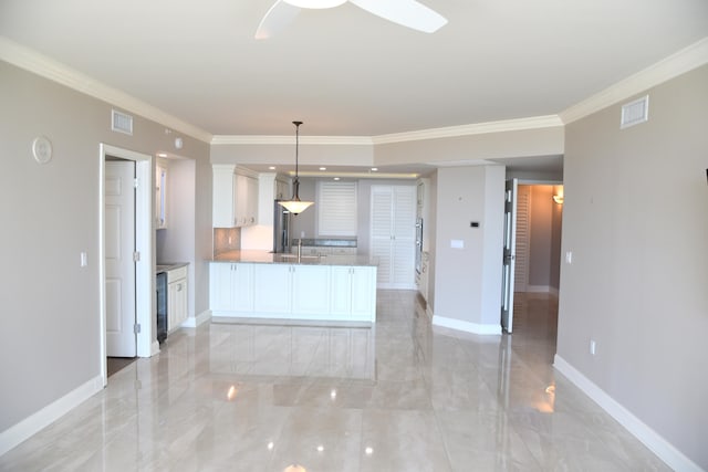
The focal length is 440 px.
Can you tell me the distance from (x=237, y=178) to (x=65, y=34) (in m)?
3.82

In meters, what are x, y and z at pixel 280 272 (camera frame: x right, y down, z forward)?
(-1.03, 0.51, 6.19)

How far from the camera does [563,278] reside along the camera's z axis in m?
4.48

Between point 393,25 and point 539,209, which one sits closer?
point 393,25

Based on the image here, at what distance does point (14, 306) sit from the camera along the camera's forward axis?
2.88 metres

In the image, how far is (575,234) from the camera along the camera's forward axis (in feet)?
13.9

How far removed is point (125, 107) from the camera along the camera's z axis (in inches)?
159

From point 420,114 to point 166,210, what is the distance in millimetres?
3391

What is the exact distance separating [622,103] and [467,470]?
2.94 meters

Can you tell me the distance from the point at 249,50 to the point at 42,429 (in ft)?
9.66

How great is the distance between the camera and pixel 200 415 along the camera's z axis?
330cm

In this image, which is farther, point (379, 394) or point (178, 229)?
point (178, 229)

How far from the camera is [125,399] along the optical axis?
3576mm

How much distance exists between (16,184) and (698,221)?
4.27 meters

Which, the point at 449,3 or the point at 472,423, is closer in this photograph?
the point at 449,3

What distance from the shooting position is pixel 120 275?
4.51 meters

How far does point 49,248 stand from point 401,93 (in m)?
2.97

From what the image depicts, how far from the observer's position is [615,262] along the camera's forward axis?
3512mm

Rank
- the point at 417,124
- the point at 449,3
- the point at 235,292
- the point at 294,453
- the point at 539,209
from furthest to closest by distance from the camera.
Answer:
the point at 539,209, the point at 235,292, the point at 417,124, the point at 294,453, the point at 449,3

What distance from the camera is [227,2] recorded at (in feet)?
7.32

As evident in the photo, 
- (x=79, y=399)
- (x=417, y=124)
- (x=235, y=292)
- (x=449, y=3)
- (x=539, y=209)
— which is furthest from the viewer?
(x=539, y=209)

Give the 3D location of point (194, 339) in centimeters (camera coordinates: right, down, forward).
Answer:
(-190, 123, 525)

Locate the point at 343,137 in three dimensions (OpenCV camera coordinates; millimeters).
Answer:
(-143, -1344, 6047)
